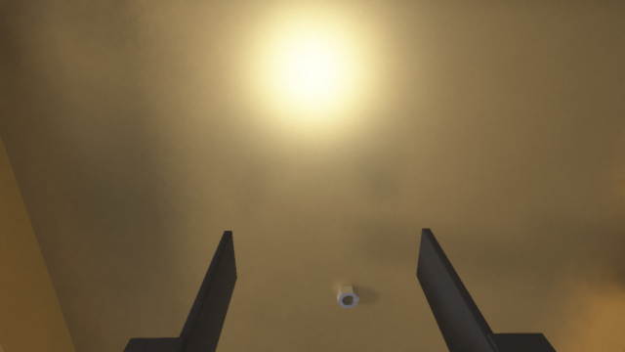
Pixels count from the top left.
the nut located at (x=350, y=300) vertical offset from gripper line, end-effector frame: down by 2 in
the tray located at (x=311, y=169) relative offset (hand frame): left by 0 in, up by 1 in, forward by 1 in
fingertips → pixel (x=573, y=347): 7 in
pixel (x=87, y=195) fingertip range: 4 in
